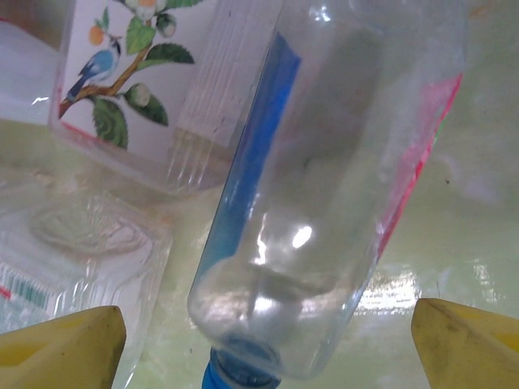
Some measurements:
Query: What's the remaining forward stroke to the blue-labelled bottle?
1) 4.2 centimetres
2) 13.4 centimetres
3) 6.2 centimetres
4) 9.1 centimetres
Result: 3
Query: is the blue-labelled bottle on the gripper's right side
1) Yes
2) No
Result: 1
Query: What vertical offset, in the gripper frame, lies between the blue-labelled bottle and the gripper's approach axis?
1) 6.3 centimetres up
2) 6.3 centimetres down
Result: 1
